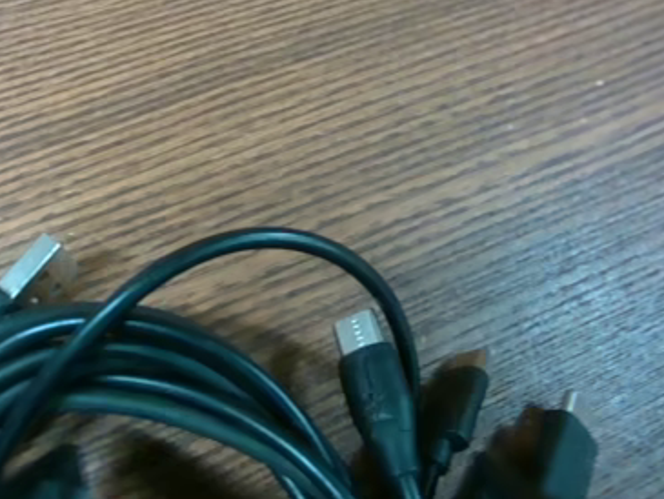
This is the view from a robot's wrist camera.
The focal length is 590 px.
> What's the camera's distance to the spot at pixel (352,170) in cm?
13.2 cm.
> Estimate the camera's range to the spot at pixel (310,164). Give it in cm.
13.0 cm.
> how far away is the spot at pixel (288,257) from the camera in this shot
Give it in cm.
12.2 cm.
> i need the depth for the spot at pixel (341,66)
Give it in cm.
14.1 cm.
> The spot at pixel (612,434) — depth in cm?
12.1 cm.
